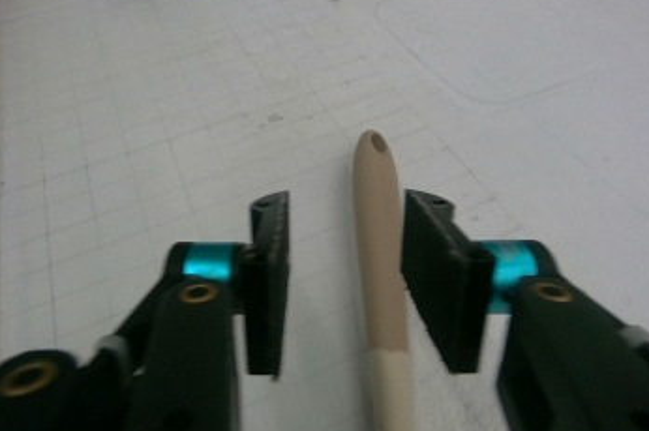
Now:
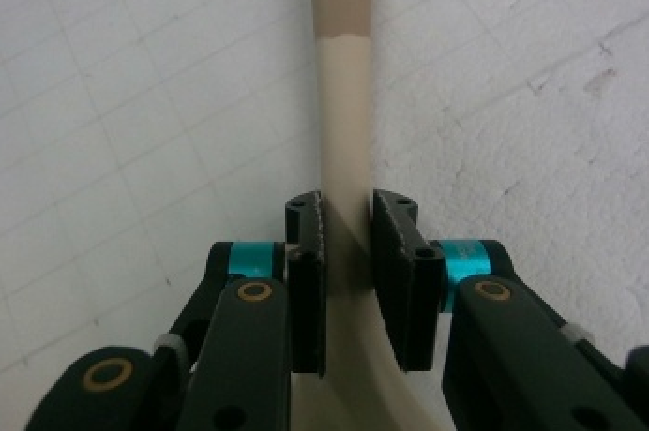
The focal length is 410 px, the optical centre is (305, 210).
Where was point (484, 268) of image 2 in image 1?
on the gripper
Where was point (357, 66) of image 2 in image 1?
[399, 368]
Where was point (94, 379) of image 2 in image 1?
on the gripper
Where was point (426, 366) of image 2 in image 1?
on the gripper
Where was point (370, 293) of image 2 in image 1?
on the gripper
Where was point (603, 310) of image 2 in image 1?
out of view
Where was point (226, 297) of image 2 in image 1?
on the gripper
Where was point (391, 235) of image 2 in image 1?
on the gripper
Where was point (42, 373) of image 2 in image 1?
out of view
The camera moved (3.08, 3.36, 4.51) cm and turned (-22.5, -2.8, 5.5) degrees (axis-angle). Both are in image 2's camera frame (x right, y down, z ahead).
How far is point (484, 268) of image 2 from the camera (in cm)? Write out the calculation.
In image 1: it moves with the camera, so can't triangulate
Estimated depth ≈ 7.4 cm
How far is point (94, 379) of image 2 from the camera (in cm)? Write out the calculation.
In image 1: it moves with the camera, so can't triangulate
Estimated depth ≈ 5.1 cm
